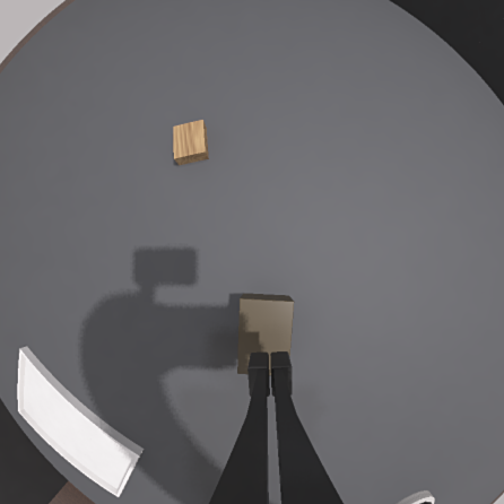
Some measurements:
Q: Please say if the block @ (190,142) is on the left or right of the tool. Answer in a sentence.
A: Pretty sure it's left.
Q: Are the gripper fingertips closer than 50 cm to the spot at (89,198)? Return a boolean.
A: True
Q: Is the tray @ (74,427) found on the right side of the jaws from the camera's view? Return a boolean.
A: False
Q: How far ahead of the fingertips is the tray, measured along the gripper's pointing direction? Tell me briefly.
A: The tray: 6.8 cm.
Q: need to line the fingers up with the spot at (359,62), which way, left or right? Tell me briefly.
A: Right, judging by the image.
